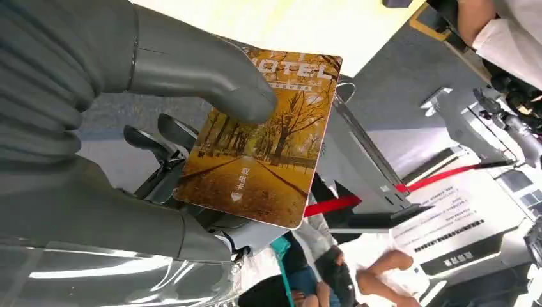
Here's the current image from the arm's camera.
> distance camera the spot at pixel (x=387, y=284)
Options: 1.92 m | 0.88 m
1.92 m
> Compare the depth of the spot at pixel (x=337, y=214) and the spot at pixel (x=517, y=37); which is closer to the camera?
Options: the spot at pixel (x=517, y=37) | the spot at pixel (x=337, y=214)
the spot at pixel (x=517, y=37)
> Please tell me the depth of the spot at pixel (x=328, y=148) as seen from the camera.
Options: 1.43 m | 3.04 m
1.43 m
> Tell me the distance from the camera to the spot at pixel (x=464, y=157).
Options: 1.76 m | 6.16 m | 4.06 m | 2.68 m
6.16 m
